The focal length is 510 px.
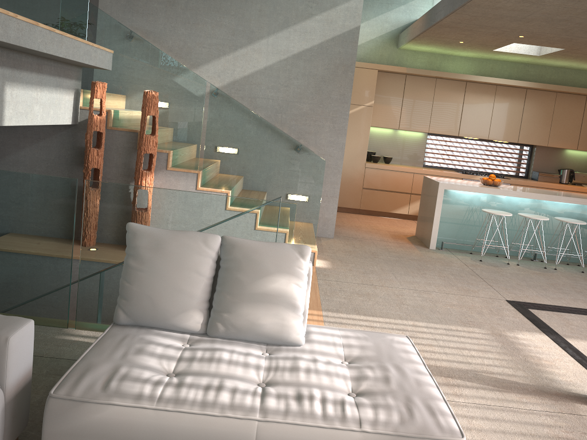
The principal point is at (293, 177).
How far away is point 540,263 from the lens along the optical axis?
6620 mm

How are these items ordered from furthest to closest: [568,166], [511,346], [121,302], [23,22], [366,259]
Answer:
1. [568,166]
2. [366,259]
3. [511,346]
4. [23,22]
5. [121,302]

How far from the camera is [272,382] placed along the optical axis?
2.15m

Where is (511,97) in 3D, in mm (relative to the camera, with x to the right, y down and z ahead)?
(3755, -1389, 8744)

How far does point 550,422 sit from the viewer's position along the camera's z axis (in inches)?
111

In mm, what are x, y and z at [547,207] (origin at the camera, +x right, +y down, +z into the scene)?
(3431, 400, 6837)

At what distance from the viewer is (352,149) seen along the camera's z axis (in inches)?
340

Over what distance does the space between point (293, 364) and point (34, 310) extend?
193cm

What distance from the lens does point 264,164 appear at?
5.27 metres

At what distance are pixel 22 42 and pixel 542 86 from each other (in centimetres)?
790

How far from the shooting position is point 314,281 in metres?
4.83

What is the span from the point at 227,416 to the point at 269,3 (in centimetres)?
546

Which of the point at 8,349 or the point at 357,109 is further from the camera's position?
the point at 357,109

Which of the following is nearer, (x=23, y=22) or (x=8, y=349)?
(x=8, y=349)

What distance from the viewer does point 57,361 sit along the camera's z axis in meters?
2.85

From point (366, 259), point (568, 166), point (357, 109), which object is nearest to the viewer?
point (366, 259)

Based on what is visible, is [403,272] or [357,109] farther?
[357,109]

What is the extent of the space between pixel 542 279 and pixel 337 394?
4629 mm

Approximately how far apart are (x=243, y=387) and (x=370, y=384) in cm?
56

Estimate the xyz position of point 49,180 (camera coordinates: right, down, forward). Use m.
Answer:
(-1.52, 0.02, 3.16)

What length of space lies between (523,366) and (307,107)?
401 cm

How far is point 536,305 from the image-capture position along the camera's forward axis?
485 centimetres

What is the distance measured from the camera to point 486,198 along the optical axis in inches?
269
